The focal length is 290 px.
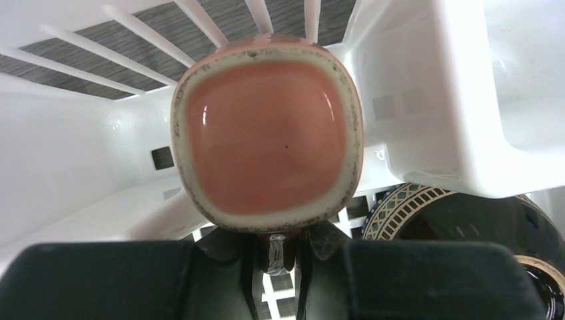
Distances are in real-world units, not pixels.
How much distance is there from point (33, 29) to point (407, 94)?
0.420 feet

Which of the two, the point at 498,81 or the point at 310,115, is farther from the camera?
the point at 498,81

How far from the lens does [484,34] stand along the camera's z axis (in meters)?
0.08

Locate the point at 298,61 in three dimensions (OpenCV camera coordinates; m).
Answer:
(0.004, -0.026, 0.074)

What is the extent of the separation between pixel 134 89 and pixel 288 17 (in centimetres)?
9.6

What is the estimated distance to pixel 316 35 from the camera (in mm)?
132

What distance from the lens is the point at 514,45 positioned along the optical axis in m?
0.16

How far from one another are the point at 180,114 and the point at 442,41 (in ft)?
0.27

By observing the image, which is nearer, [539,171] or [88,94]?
[539,171]

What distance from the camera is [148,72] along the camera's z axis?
0.14 m

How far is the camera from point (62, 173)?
0.496 ft

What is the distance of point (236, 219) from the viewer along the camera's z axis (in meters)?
0.08

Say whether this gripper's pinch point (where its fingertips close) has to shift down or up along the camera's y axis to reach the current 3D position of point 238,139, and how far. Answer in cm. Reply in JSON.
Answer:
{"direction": "up", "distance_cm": 2.4}

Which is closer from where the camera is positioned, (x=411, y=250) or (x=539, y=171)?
(x=411, y=250)

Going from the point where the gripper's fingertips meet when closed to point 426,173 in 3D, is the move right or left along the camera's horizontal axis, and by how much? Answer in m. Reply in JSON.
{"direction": "right", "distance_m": 0.063}

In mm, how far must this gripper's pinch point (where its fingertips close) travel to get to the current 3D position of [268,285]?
82

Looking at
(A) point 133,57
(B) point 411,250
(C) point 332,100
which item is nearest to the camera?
(B) point 411,250

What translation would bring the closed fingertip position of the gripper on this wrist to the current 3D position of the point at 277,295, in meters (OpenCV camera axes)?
(0.000, 0.074, 0.048)

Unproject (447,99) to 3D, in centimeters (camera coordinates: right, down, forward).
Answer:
(5.2, -1.9, 9.1)

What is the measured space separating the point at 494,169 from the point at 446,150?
0.01m

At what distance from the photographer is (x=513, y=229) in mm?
129

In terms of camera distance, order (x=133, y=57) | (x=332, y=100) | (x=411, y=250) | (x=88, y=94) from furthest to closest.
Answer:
(x=88, y=94) > (x=133, y=57) > (x=332, y=100) > (x=411, y=250)

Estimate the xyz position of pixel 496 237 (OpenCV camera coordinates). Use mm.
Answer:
(96, 34, 128)

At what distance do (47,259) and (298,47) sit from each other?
0.07 metres

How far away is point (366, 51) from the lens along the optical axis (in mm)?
145

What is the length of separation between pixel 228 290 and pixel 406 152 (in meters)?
0.11

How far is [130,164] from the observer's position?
0.638 feet
